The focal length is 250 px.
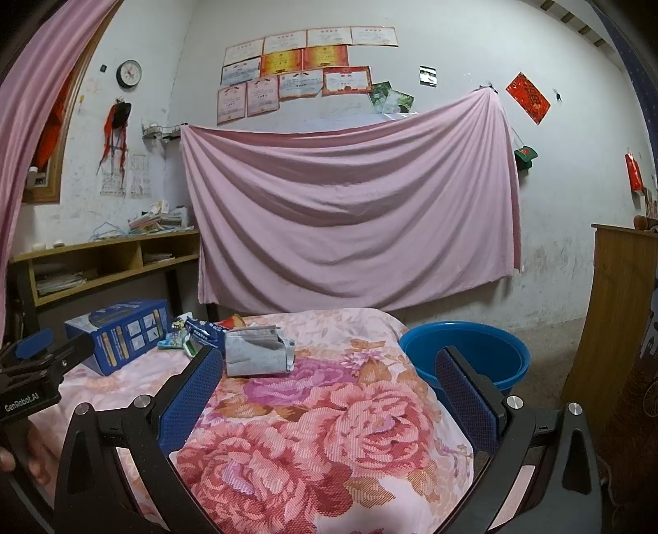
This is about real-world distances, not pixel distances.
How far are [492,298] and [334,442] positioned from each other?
1444 mm

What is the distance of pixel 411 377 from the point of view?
0.287m

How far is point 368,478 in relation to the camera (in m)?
0.134

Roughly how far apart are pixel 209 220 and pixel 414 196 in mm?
1061

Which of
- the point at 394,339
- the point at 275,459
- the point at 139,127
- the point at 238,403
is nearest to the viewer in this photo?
the point at 275,459

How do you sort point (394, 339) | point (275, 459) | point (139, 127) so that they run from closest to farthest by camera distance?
point (275, 459), point (394, 339), point (139, 127)

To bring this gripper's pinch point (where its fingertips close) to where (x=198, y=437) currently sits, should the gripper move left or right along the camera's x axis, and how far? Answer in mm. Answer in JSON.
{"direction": "left", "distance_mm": 118}

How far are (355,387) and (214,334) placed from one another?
20.6 centimetres

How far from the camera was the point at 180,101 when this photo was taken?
4.010 feet

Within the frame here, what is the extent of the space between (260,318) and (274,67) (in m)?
1.502

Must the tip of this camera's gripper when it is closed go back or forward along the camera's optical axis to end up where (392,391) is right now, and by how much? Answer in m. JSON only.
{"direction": "forward", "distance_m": 0.123}

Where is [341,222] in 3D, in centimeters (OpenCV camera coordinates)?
(7.9, -25.2, 123.3)

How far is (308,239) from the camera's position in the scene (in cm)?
125.2

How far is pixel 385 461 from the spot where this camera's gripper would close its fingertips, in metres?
0.117

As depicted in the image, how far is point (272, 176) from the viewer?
1219 mm

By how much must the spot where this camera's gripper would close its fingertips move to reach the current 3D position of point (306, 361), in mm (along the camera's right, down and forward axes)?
(-26, 81, 196)

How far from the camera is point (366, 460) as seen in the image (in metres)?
0.154

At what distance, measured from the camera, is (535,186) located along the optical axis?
1.081 m

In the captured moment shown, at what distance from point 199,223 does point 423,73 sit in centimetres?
155.3

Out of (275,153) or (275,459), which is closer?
(275,459)

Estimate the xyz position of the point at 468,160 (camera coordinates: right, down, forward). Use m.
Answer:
(0.755, -0.601, 1.088)

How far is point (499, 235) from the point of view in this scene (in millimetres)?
1104

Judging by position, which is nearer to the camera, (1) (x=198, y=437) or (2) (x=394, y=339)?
(1) (x=198, y=437)

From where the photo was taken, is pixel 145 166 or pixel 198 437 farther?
pixel 145 166

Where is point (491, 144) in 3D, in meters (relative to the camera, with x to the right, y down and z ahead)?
(0.906, -0.708, 1.034)

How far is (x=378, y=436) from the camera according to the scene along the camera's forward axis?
179 mm

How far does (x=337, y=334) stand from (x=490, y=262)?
3.640 ft
